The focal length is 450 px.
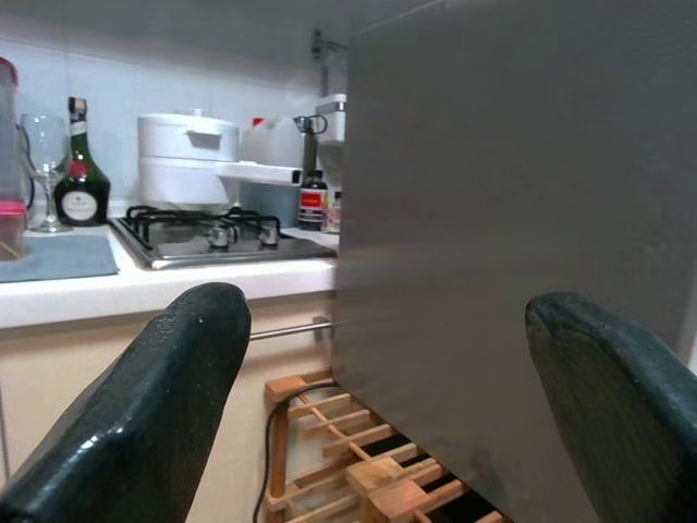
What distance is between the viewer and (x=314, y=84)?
116.3cm

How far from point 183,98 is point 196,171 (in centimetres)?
28.7

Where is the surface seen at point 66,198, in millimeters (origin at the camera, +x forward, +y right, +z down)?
(818, -527, -118)

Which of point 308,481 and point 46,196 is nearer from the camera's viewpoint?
point 308,481

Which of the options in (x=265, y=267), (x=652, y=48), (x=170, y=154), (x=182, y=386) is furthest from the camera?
(x=170, y=154)

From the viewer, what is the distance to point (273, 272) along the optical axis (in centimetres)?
59.0

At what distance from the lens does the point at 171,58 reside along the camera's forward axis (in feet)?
3.152

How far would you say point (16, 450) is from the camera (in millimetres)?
474

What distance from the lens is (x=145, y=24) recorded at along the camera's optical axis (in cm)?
92.3

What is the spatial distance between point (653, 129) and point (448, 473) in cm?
37.1

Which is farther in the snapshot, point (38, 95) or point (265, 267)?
point (38, 95)

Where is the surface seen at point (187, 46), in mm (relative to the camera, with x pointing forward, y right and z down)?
(973, -361, -477)

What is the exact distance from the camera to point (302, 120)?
102.8 cm

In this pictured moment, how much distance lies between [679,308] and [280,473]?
55.4 centimetres

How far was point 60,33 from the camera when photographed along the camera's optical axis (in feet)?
2.819

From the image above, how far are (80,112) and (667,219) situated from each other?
0.924 m

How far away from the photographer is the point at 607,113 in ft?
1.004

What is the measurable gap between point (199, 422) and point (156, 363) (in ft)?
0.051

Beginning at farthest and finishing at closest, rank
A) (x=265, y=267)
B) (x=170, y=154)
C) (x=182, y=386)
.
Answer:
(x=170, y=154)
(x=265, y=267)
(x=182, y=386)

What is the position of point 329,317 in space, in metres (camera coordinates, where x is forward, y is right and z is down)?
(0.660, -0.032, 0.082)

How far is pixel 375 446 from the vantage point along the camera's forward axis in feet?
1.736

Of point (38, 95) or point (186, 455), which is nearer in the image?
point (186, 455)

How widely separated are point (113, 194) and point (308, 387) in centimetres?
64.9
